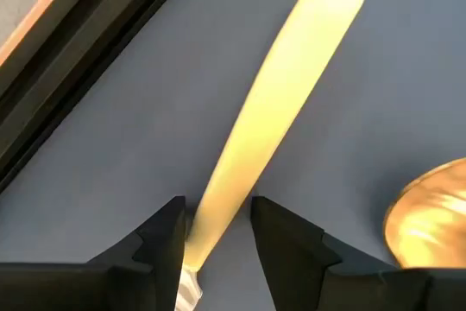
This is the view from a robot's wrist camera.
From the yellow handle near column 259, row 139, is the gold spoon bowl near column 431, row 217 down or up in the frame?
down

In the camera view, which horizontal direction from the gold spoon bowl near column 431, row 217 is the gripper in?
left

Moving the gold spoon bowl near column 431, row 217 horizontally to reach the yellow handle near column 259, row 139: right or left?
left

